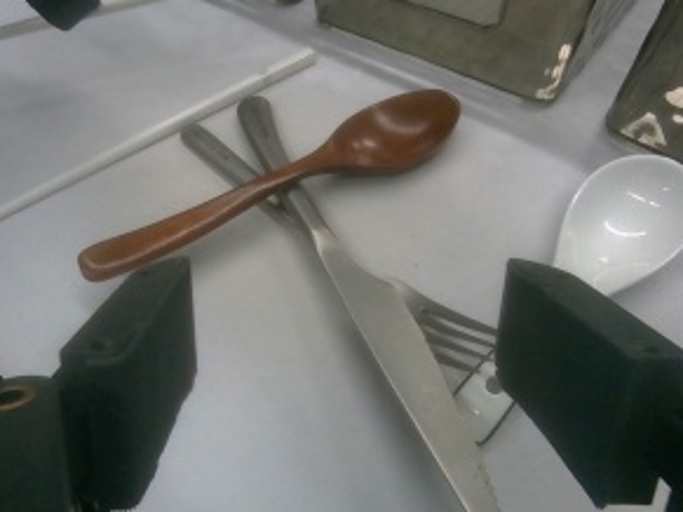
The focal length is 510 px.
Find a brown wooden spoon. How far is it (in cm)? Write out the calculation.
Position in the image: (393, 135)
Edges: (88, 247), (458, 112)
Span in the image = √((458 - 88)² + (247 - 112)²) = 394 px
Physical span ≈ 17.2 cm
Distance = focal length × physical span / span in the image = 510 × 17.2 / 394 = 22.3 cm
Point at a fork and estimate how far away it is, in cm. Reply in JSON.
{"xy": [456, 334], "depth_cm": 18.9}
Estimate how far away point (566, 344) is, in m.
0.080
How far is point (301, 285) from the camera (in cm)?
21.1
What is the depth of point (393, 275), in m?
0.208
